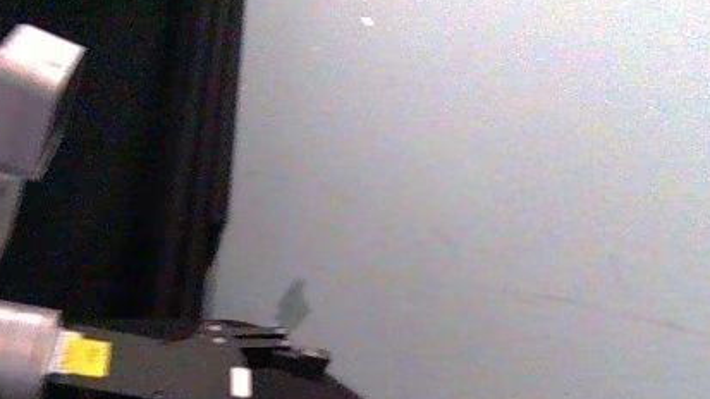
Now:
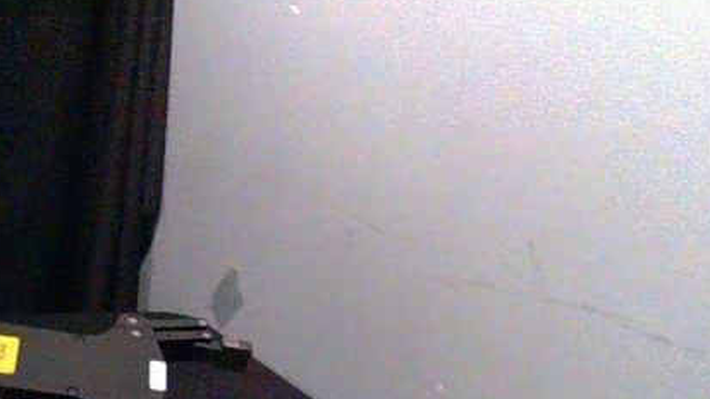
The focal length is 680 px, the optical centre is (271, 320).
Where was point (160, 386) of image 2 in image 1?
[242, 392]
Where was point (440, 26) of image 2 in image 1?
[521, 36]
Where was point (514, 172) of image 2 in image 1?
[597, 185]
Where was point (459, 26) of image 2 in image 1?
[541, 36]
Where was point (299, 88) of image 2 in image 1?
[372, 98]
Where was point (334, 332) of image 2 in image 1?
[402, 343]
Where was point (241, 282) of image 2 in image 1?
[308, 291]
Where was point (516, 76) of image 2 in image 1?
[600, 87]
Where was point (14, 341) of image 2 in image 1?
[105, 346]
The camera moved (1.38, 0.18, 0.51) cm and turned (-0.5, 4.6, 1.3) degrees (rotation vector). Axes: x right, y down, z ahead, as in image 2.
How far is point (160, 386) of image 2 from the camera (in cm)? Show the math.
In image 1: (242, 392)
Lens distortion: small
Without the rotation = (242, 392) rotated by (0.5, -4.6, -1.3) degrees = (189, 388)
Parallax in x = 189 - 160 = 29 px
Pixels from centre = 189 - 271 = -82 px
Depth = (focal length * move right - pixels from centre * move ahead) / parallax = (680 * 1.38 - (-82) * 0.51) / 29 = (938.4 - (-41.82)) / 29 = 980.22 / 29 = 33.8 cm
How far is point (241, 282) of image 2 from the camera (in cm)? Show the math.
In image 1: (308, 291)
Lens distortion: small
Without the rotation = (308, 291) rotated by (0.5, -4.6, -1.3) degrees = (253, 285)
Parallax in x = 253 - 241 = 12 px
Pixels from centre = 253 - 271 = -18 px
Depth = (focal length * move right - pixels from centre * move ahead) / parallax = (680 * 1.38 - (-18) * 0.51) / 12 = (938.4 - (-9.18)) / 12 = 947.58 / 12 = 79.0 cm
